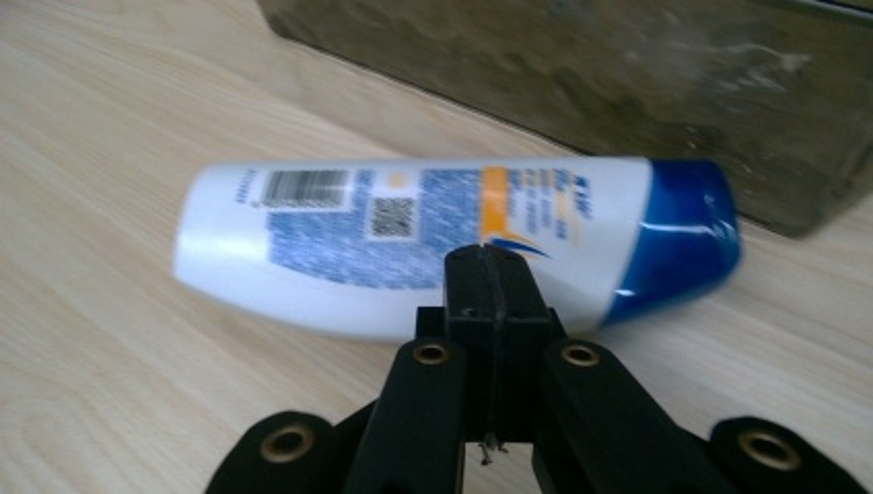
<question>If the picture were mirrored vertically, on which side of the blue cap @ (686, 254) would the bottle @ (316, 239) show up, right or left?</question>
<answer>left</answer>
<question>If the image were rotated by 180 degrees, would the bottle @ (316, 239) lie to the right or left of the blue cap @ (686, 254)?</question>
<answer>right</answer>
